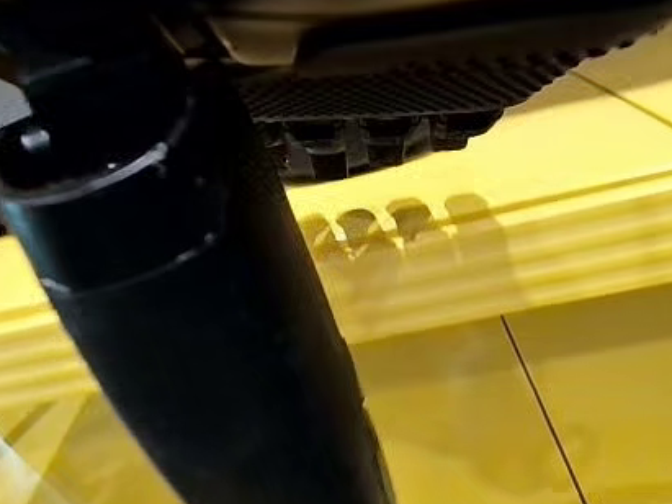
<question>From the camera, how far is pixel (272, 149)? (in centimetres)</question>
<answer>10.6</answer>
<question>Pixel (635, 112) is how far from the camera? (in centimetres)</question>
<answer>20.8</answer>
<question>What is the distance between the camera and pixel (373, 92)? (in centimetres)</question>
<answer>7.1</answer>
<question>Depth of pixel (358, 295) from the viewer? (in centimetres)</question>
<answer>16.9</answer>
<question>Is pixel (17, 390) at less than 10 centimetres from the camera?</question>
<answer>no</answer>
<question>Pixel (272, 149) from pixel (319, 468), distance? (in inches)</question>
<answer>2.6</answer>
